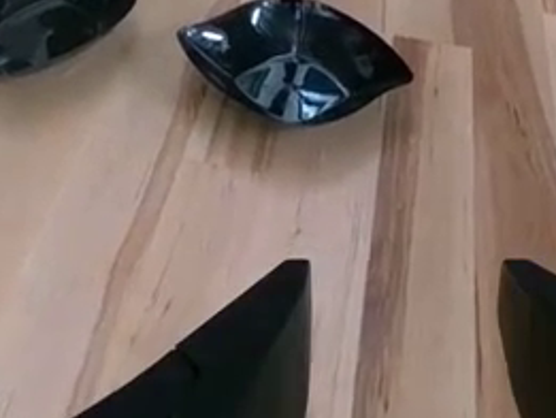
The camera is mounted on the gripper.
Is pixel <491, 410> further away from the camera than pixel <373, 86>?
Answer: no
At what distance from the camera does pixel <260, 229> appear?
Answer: 0.292 metres
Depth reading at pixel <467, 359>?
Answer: 0.259 metres
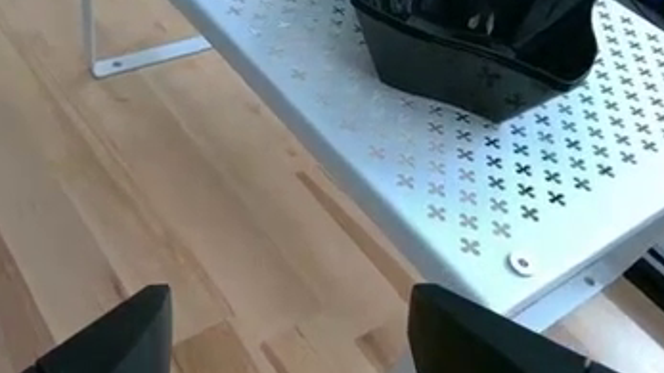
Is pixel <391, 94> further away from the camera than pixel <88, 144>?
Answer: no
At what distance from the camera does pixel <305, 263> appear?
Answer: 0.362 metres
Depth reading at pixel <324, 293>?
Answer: 0.352 metres
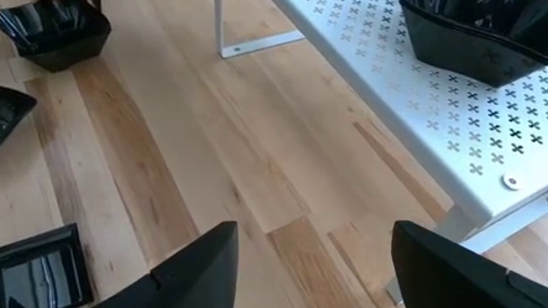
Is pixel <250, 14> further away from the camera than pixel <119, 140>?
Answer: yes
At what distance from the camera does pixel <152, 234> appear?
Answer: 0.304 metres
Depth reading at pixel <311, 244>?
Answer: 0.311 metres
